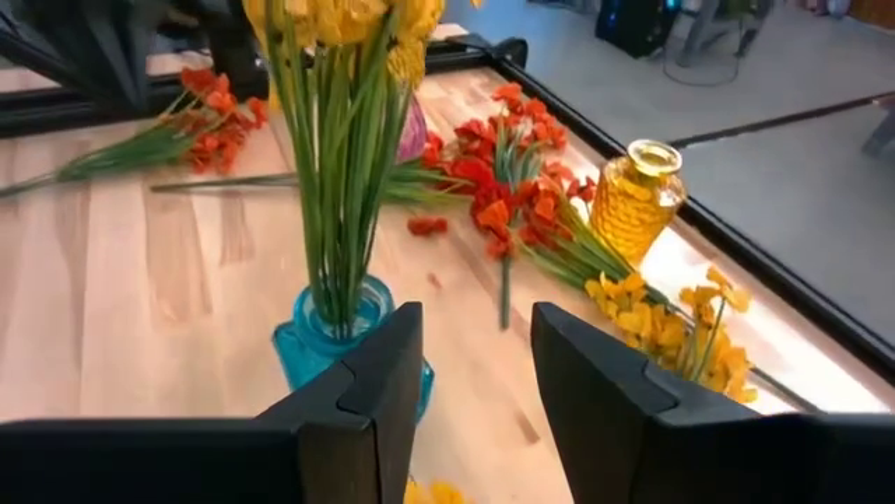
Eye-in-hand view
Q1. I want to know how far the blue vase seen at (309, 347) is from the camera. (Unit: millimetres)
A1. 211 millimetres

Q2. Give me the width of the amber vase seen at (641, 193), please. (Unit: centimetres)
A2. 7.0 centimetres

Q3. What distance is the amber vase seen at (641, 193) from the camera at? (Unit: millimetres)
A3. 370 millimetres

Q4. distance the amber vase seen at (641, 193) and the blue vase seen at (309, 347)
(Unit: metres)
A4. 0.289 metres

